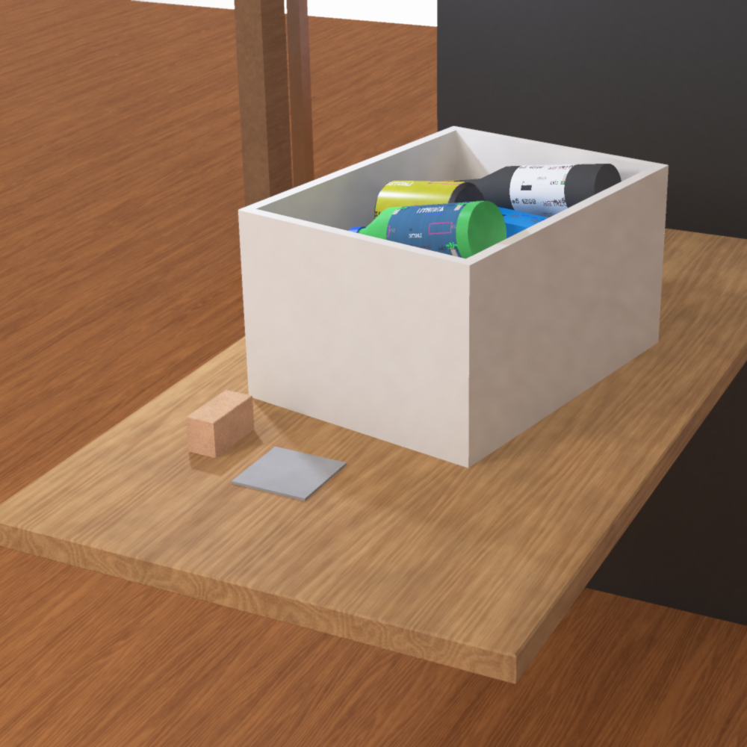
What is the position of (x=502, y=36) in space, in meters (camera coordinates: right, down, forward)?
(0.185, -0.483, 2.303)

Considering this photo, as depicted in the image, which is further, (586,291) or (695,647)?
(695,647)

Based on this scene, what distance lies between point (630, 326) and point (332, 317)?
1.251 ft

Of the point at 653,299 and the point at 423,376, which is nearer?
the point at 423,376

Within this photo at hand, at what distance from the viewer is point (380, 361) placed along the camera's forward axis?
65.42 inches

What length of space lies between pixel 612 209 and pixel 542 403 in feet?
0.74

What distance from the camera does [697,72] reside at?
2193 mm

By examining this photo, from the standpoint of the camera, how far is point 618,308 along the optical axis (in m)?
1.82

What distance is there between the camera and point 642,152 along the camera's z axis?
7.454 feet

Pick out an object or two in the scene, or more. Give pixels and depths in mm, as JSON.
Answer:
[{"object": "box", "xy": [219, 423], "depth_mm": 1661}, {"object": "tile", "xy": [289, 473], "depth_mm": 1626}]

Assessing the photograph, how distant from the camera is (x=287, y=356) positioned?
1745 millimetres

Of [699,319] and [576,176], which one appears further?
[699,319]

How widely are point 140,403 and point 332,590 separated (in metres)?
1.90

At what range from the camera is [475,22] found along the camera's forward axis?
7.589ft

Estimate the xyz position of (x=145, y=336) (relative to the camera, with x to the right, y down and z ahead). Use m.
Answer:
(-0.512, -0.083, 3.599)

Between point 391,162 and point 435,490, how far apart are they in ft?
1.56

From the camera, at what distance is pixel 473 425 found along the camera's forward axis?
1625 mm

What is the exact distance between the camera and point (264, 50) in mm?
3858
